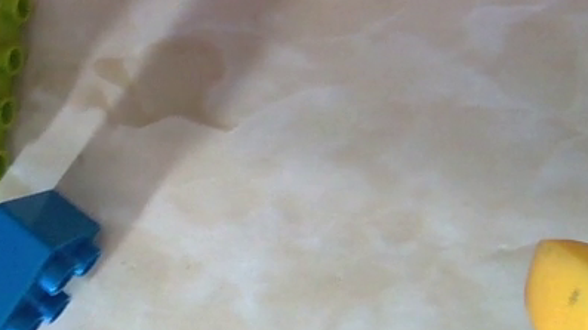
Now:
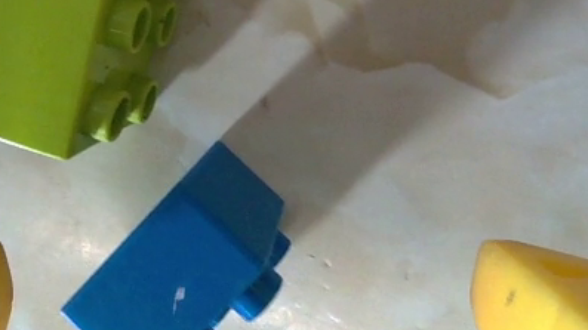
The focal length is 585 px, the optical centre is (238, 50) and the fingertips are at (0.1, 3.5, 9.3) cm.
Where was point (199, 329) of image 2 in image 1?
[16, 300]
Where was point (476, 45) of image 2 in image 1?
[206, 98]
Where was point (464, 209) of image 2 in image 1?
[218, 212]
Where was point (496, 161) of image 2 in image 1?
[232, 174]
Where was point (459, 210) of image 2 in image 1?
[215, 213]
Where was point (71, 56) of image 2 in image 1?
out of view
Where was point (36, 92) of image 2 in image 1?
out of view
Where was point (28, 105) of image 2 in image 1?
out of view
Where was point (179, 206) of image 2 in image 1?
out of view
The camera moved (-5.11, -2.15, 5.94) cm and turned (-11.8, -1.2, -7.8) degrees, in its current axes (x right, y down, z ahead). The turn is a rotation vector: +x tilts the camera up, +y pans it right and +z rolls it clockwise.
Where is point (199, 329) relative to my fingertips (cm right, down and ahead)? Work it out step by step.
Match in image 1: (16, 300)
Lens distortion: small
Corrected for the turn = (16, 300) rotated by (11.8, 1.2, 7.8) degrees = (20, 138)
Disparity in y = 138 - 329 = -191 px
Pixels from centre = 138 - 50 = 88 px
Depth = (focal length * move down - pixels from centre * move ahead) / disparity = (585 * (-2.15) - 88 * 5.94) / (-191) = (-1257.75 - 522.72) / (-191) = -1780.47 / (-191) = 9.3 cm
Right of the camera = (x - centre x) * depth / focal length = (199 - 238) * 9.3 / 585 = -0.6 cm
Down from the camera = (y - centre y) * depth / focal length = (329 - 50) * 9.3 / 585 = 4.4 cm
Offset = (right, down, depth) - fingertips = (-0.6, 4.4, 9.3) - (0.1, 3.5, 9.3) = (-0.7, 0.9, 0.0) cm
Between the fingers? yes
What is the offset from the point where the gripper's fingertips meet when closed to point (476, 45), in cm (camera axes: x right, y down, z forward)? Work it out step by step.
Match in image 1: (206, 98)
Lens distortion: small
Corrected for the turn = (206, 98) rotated by (11.8, 1.2, 7.8) degrees = (220, -27)
Disparity in x = 220 - 476 = -256 px
Pixels from centre = 220 - 238 = -18 px
Depth = (focal length * move right - pixels from centre * move ahead) / disparity = (585 * (-5.11) - (-18) * 5.94) / (-256) = (-2989.35 - (-106.92)) / (-256) = -2882.43 / (-256) = 11.3 cm
Right of the camera = (x - centre x) * depth / focal length = (476 - 238) * 11.3 / 585 = 4.6 cm
Down from the camera = (y - centre y) * depth / focal length = (45 - 50) * 11.3 / 585 = -0.1 cm
Offset = (right, down, depth) - fingertips = (4.6, -0.1, 11.3) - (0.1, 3.5, 9.3) = (4.5, -3.6, 2.0) cm
Between the fingers? no
